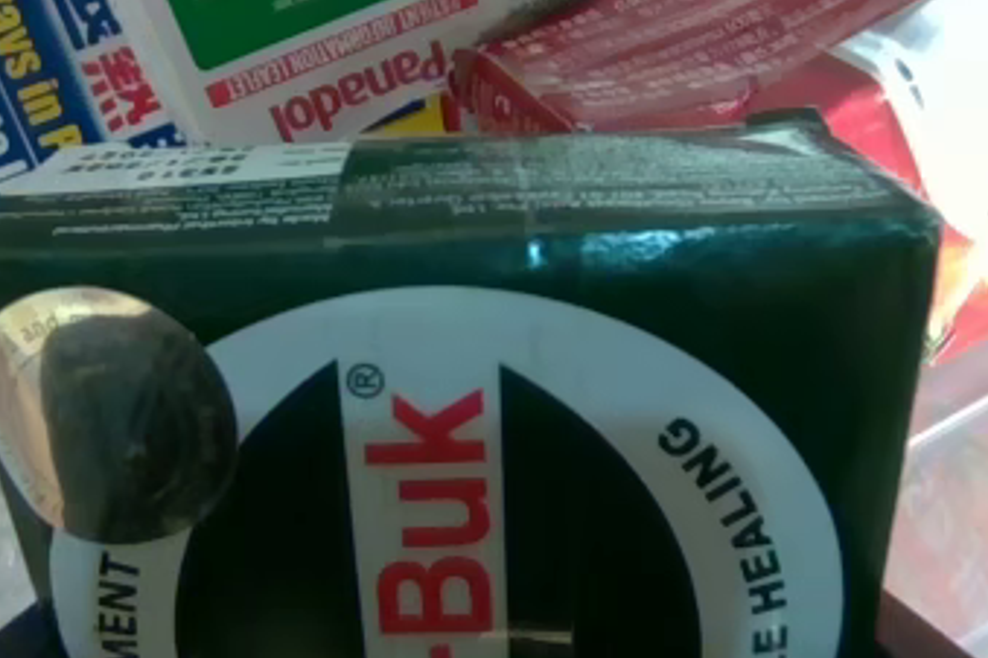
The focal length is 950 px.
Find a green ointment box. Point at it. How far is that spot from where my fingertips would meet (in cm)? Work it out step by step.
Where the fingertips would meet: pixel (428, 596), depth ≈ 9.5 cm
Green ointment box: pixel (558, 347), depth ≈ 5.7 cm
Forward = object depth - fingertip depth = 5.7 - 9.5 = -3.8 cm
Right of the fingertips ≈ 0.8 cm
Down from the fingertips ≈ -2.9 cm
Straight-line distance = sqrt(forward^2 + right^2 + down^2) = sqrt((-3.8)^2 + 0.8^2 + (-2.9)^2) = 4.8 cm
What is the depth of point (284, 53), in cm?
11.0
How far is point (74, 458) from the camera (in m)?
0.06
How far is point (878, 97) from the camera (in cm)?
10.3
